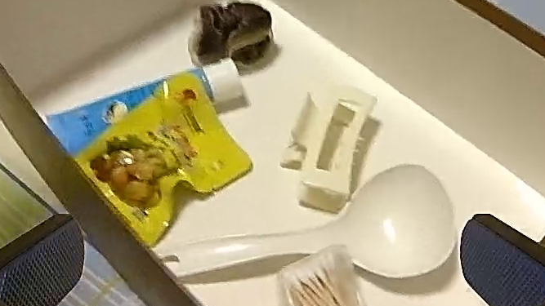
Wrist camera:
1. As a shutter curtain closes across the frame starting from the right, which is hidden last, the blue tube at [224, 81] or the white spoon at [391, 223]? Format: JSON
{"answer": "the blue tube"}
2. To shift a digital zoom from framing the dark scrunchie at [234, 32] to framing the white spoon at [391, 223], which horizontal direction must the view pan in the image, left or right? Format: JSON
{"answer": "right"}
